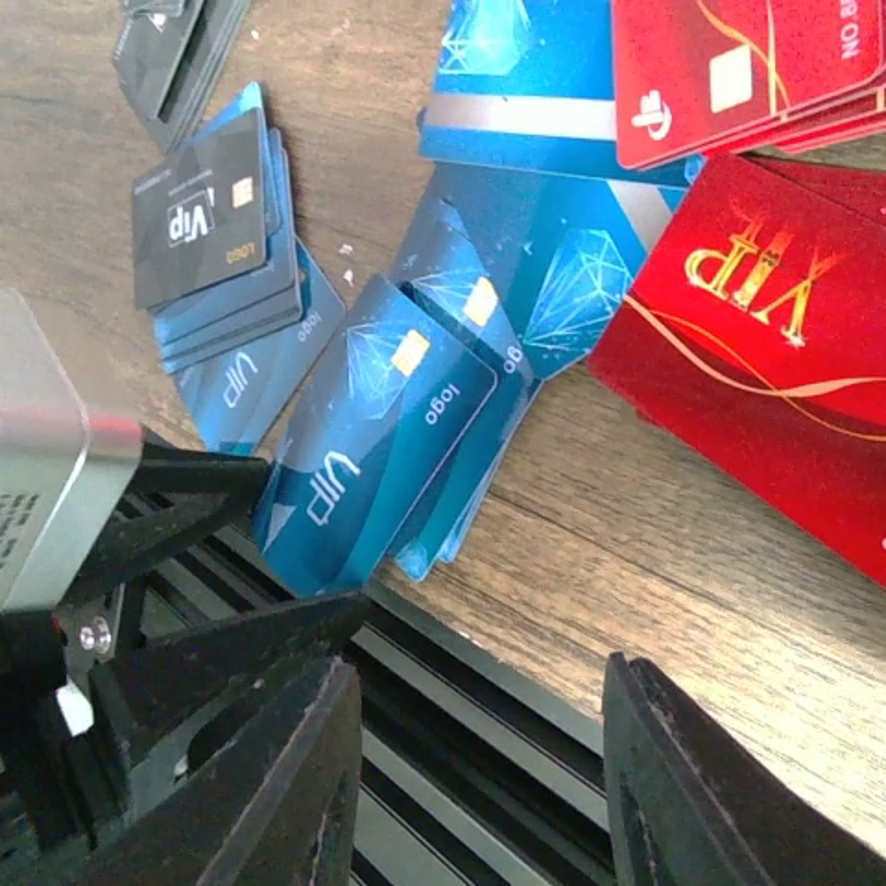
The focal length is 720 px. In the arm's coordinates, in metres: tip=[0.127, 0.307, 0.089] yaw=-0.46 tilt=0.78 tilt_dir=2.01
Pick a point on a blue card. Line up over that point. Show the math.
Blue card: at (395, 392)
Spot straight below the gripper: (700, 605)
Gap right in the image ≈ -0.073 m
Gap up in the image ≈ 0.049 m
Image right, in the arm's axes = (cos(yaw), sin(yaw)) = (cos(-0.46), sin(-0.46)) = (0.896, -0.444)
Image up, in the arm's axes = (-sin(yaw), cos(yaw)) = (0.444, 0.896)
Move = gap right × image right + gap up × image up = -0.073 × (0.896, -0.444) + 0.049 × (0.444, 0.896) = (-0.044, 0.076) m
New position = tip + move = (0.127, 0.307) + (-0.044, 0.076) = (0.083, 0.383) m
Length of the move = √((-0.044)² + 0.076²) = 0.088 m
Lined up before the move (within 0.02 m)? 0.088 ≥ 0.02, so no
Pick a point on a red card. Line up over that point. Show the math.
Red card: at (790, 336)
Spot straight below the gripper: (700, 605)
Gap right in the image ≈ 0.020 m
Gap up in the image ≈ 0.056 m
Image right, in the arm's axes = (cos(yaw), sin(yaw)) = (cos(-0.46), sin(-0.46)) = (0.896, -0.444)
Image up, in the arm's axes = (-sin(yaw), cos(yaw)) = (0.444, 0.896)
Move = gap right × image right + gap up × image up = 0.020 × (0.896, -0.444) + 0.056 × (0.444, 0.896) = (0.043, 0.041) m
New position = tip + move = (0.127, 0.307) + (0.043, 0.041) = (0.170, 0.348) m
Length of the move = √(0.043² + 0.041²) = 0.059 m
Lined up before the move (within 0.02 m)? 0.059 ≥ 0.02, so no
